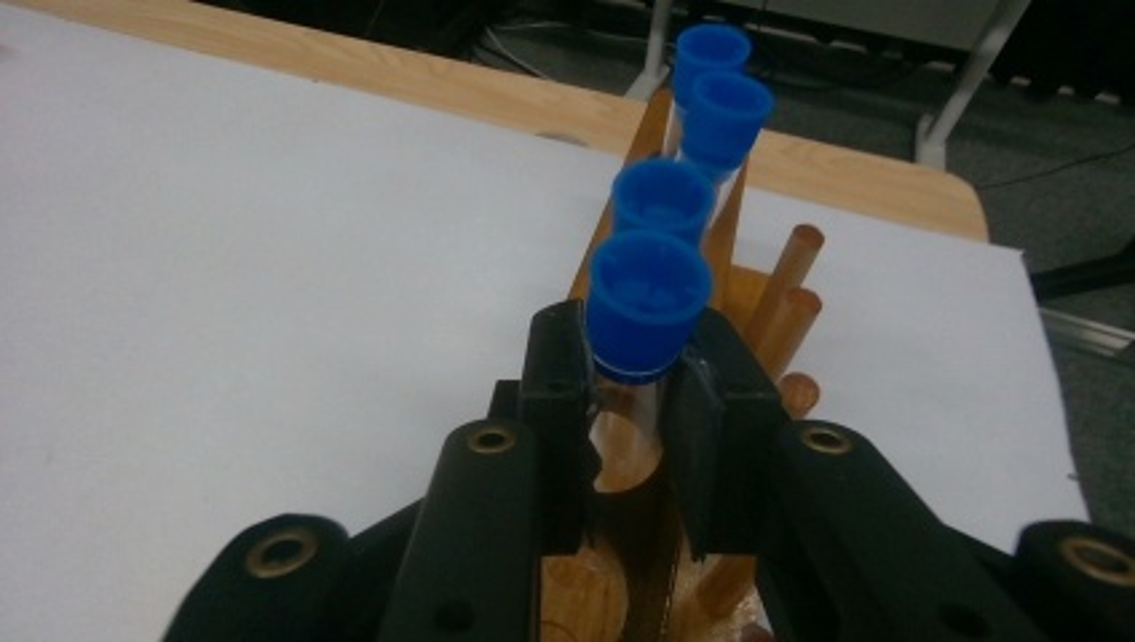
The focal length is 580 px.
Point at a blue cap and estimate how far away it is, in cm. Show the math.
Pixel: (665, 196)
Edges: (613, 190), (710, 207)
Size in pixels = √((710 − 613)² + (207 − 190)²) = 98 px
Real size ≈ 1.3 cm
Depth = focal length × real size ÷ size in pixels = 580 × 1.3 ÷ 98 = 7.7 cm
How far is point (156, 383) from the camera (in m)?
0.212
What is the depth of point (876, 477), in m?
0.063
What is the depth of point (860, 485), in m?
0.062
